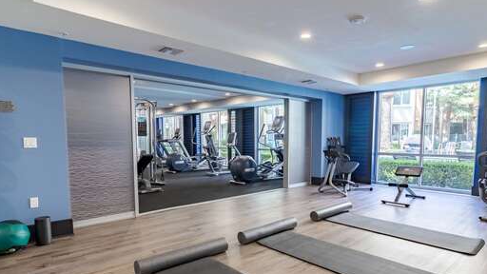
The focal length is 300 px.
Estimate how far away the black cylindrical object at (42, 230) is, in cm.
350.6
